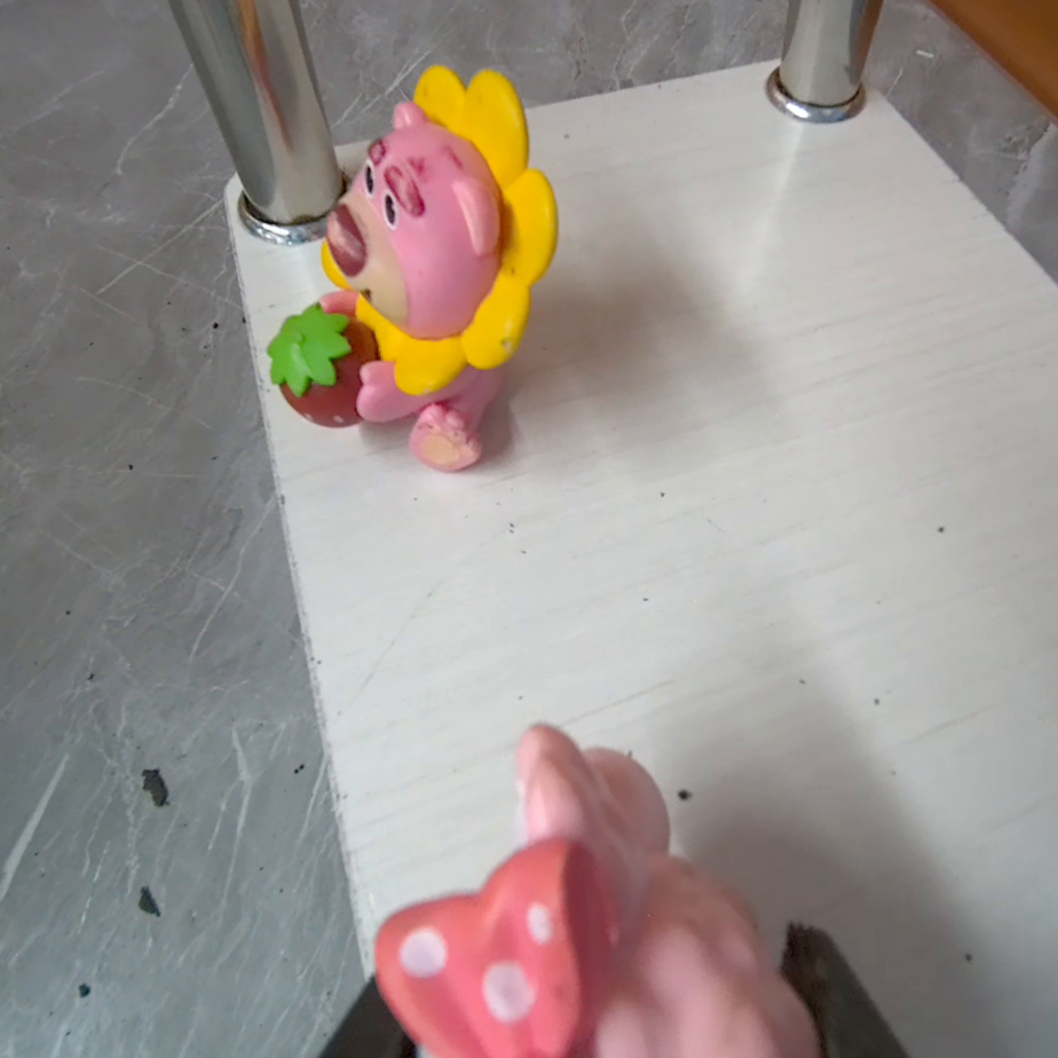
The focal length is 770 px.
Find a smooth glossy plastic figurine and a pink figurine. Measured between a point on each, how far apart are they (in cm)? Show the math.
Smooth glossy plastic figurine: pixel (444, 214), depth ≈ 13.0 cm
Pink figurine: pixel (620, 1053), depth ≈ 6.8 cm
Offset in the image plane ≈ 9.7 cm
Depth offset = 13.0 - 6.8 = 6.2 cm
Straight-line distance = √(offset in the image plane² + depth offset²) = √(9.7² + 6.2²) = 11.5 cm
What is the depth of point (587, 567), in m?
0.156
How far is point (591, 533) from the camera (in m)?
0.159
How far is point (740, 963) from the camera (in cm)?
7.7
